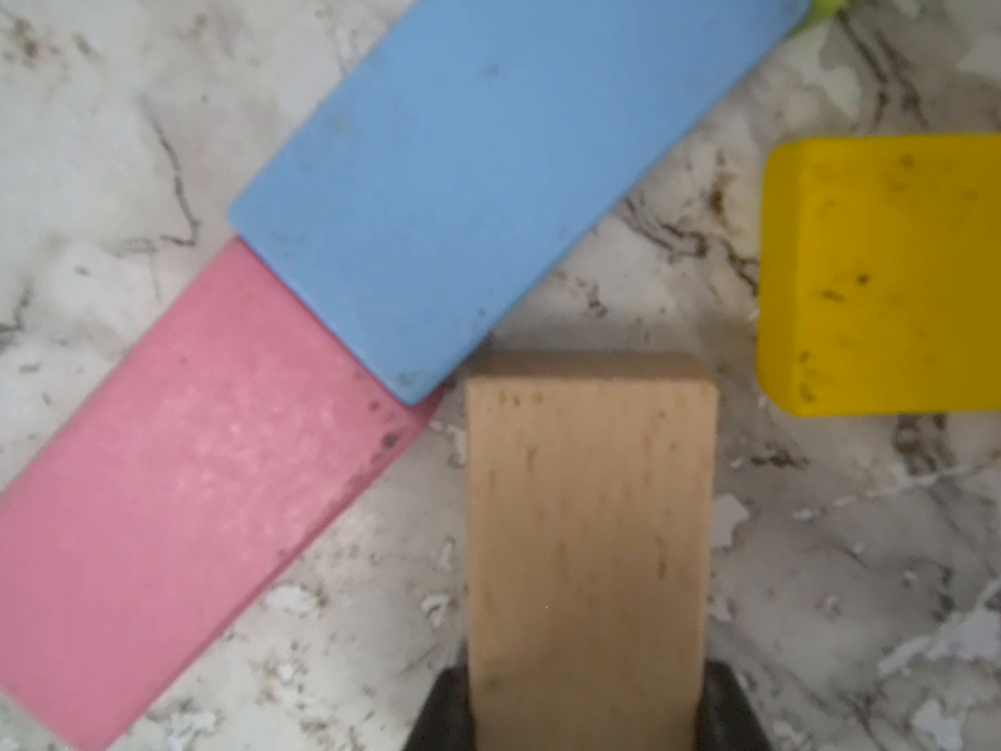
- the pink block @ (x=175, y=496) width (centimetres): 2.8
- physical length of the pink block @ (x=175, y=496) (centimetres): 5.9
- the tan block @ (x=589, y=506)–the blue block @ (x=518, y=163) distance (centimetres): 3.7
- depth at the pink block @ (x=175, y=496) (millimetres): 76
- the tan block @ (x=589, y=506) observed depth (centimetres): 7.6
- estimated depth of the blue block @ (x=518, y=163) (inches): 2.8
